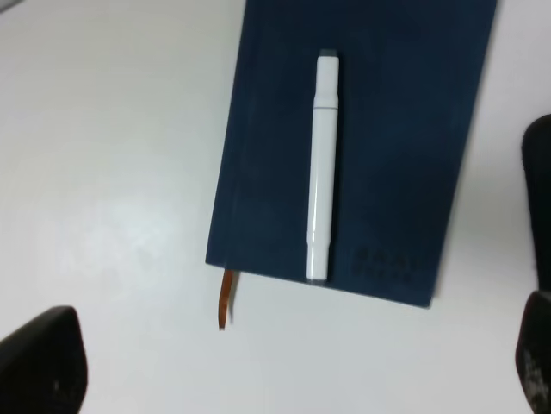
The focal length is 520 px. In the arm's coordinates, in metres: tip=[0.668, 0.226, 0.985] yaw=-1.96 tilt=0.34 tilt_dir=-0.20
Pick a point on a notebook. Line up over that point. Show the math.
Notebook: at (411, 53)
Where the gripper would land: (306, 234)
Gap right in the picture ≈ 0.069 m
Gap up in the picture ≈ 0.115 m
Picture right, in the arm's axes = (cos(yaw), sin(yaw)) = (cos(-1.96), sin(-1.96)) = (-0.379, -0.925)
Picture up, in the arm's axes = (-sin(yaw), cos(yaw)) = (0.925, -0.379)
Move = gap right * picture right + gap up * picture up = 0.069 * (-0.379, -0.925) + 0.115 * (0.925, -0.379) = (0.080, -0.107) m
Goal = tip + move = (0.668, 0.226) + (0.080, -0.107) = (0.748, 0.119) m
Distance to move = sqrt(0.080^2 + (-0.107)^2) = 0.134 m
Lined up already (within 0.02 m)? 0.134 >= 0.02, so no
